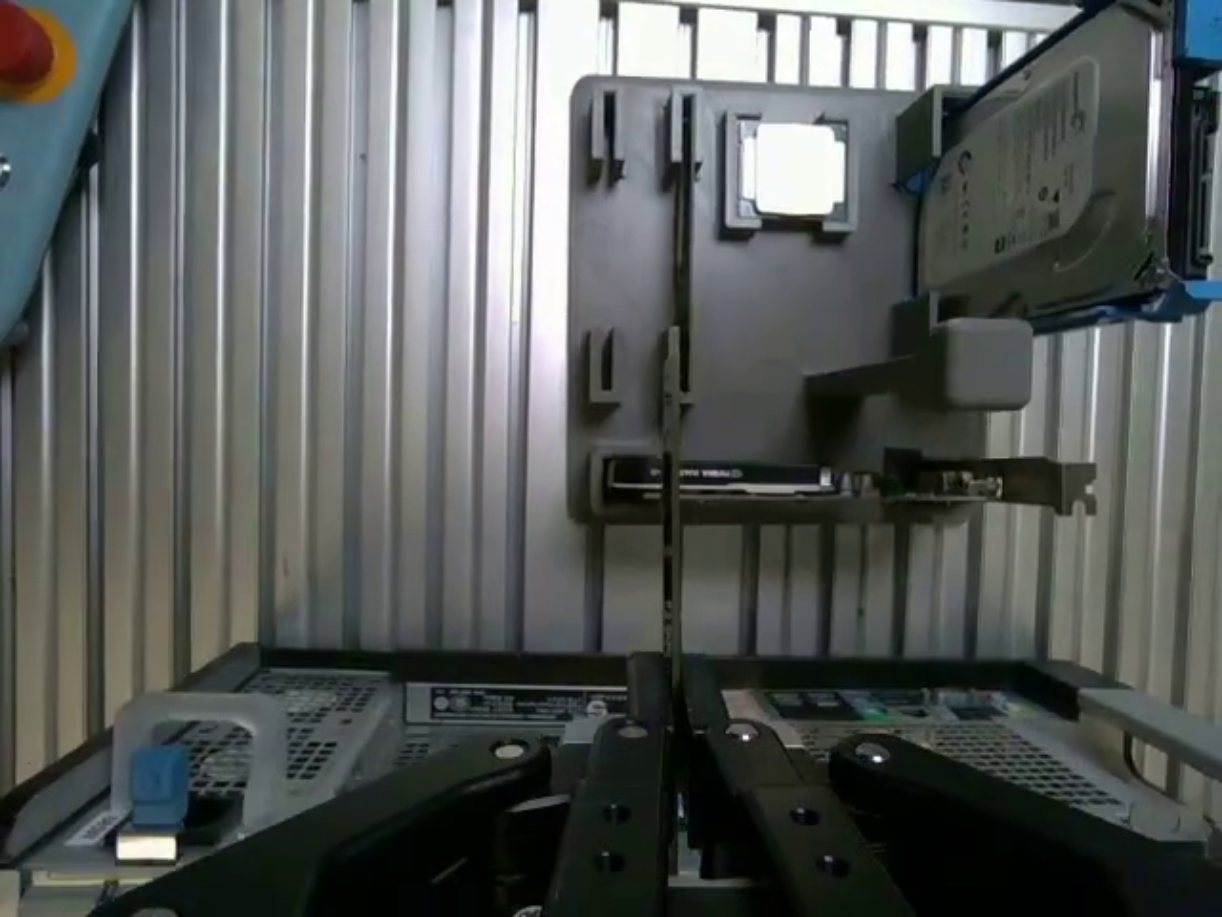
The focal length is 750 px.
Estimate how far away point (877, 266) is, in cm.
37.2
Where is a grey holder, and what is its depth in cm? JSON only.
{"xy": [260, 715], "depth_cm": 23.3}
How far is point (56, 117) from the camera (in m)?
0.305
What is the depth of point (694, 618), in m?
0.385
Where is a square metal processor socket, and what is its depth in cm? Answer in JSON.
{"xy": [795, 163], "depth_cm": 35.3}
